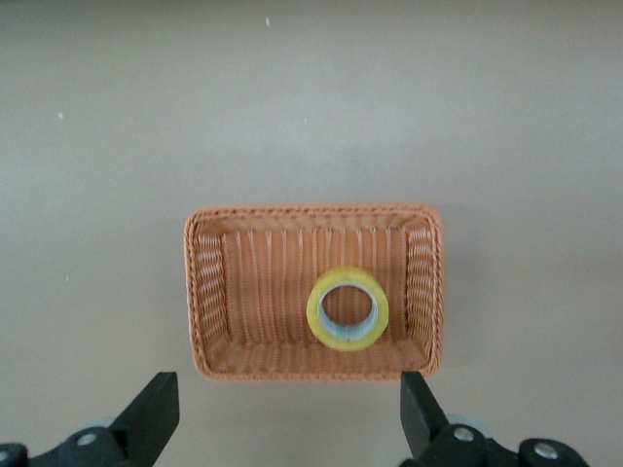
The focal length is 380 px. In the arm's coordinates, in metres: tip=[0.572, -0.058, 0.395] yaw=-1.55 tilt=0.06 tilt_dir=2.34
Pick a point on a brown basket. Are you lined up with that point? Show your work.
Brown basket: at (256, 258)
Where the gripper would land: (318, 246)
Error right in the picture ≈ -0.092 m
Error up in the picture ≈ -0.016 m
Picture right, in the arm's axes = (cos(yaw), sin(yaw)) = (cos(-1.55), sin(-1.55)) = (0.021, -1.000)
Picture up, in the arm's axes = (-sin(yaw), cos(yaw)) = (1.000, 0.021)
Move = error right × picture right + error up × picture up = -0.092 × (0.021, -1.000) + (-0.016) × (1.000, 0.021) = (-0.018, 0.092) m
Goal = tip + move = (0.572, -0.058) + (-0.018, 0.092) = (0.554, 0.034) m
Length of the move = √((-0.018)² + 0.092²) = 0.094 m
Lined up (within 0.02 m)? 0.094 ≥ 0.02, so no
